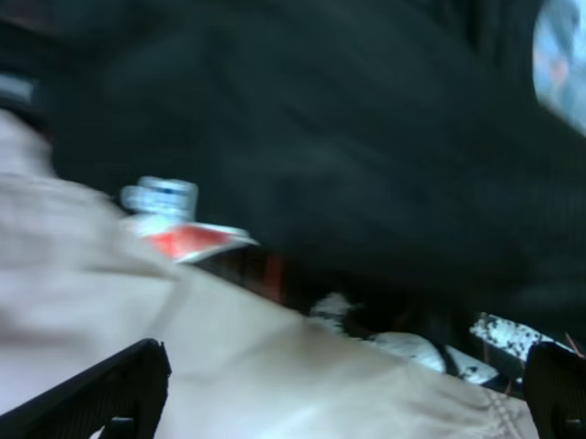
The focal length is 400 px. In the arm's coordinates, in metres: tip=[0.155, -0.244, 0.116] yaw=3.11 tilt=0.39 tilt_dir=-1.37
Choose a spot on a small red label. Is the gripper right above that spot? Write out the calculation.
Small red label: at (195, 243)
Going straight down, the gripper lands at: (359, 302)
Error right in the picture ≈ -0.066 m
Error up in the picture ≈ 0.020 m
Picture right, in the arm's axes = (cos(yaw), sin(yaw)) = (cos(3.11), sin(3.11)) = (-1.000, 0.032)
Picture up, in the arm's axes = (-sin(yaw), cos(yaw)) = (-0.032, -1.000)
Move = error right · picture right + error up · picture up = -0.066 · (-1.000, 0.032) + 0.020 · (-0.032, -1.000) = (0.065, -0.022) m
New position = tip + move = (0.155, -0.244) + (0.065, -0.022) = (0.220, -0.266) m
Distance to move = √(0.065² + (-0.022)²) = 0.069 m
Lined up (within 0.02 m)? 0.069 ≥ 0.02, so no
